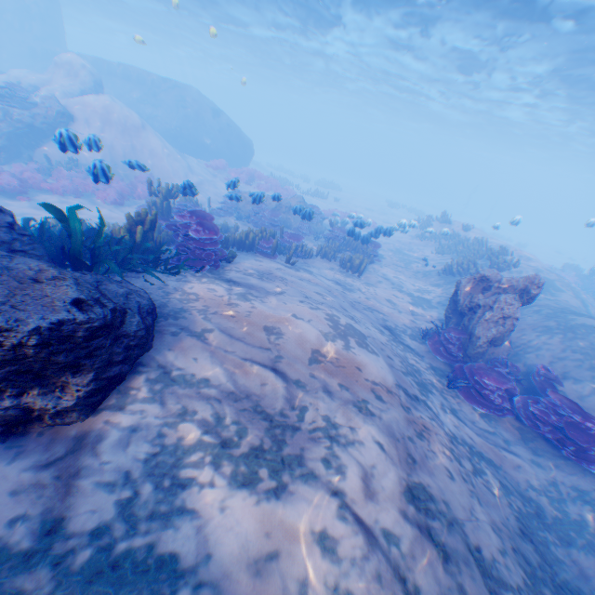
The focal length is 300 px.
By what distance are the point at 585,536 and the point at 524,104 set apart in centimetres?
3613

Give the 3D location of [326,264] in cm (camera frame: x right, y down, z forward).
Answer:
(134, -150, 1356)

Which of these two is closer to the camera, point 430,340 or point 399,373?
point 399,373

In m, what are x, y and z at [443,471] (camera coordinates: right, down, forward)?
(1.98, 2.35, 4.02)

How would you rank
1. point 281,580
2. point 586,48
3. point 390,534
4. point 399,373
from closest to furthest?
point 281,580 < point 390,534 < point 399,373 < point 586,48

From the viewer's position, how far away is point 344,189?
151ft

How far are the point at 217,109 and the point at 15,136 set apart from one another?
16.9m

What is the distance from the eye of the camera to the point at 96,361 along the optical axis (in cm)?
311

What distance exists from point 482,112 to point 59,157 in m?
41.4

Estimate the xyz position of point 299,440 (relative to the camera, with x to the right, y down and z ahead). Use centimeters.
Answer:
(3, 160, 334)

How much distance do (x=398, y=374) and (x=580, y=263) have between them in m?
46.1

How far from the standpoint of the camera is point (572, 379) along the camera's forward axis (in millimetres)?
7562

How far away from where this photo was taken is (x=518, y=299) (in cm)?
783

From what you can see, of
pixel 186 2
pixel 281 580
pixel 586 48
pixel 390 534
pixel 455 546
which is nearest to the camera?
pixel 281 580

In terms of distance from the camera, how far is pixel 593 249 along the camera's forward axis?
6406 centimetres

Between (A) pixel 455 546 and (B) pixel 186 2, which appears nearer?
(A) pixel 455 546

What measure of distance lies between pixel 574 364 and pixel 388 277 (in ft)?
24.5

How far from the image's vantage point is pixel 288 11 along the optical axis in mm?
22156

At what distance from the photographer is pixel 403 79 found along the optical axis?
30.7 metres

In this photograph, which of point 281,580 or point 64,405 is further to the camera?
point 64,405

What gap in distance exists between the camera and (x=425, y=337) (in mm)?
9727

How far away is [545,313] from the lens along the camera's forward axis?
990 centimetres

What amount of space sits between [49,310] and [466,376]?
870cm
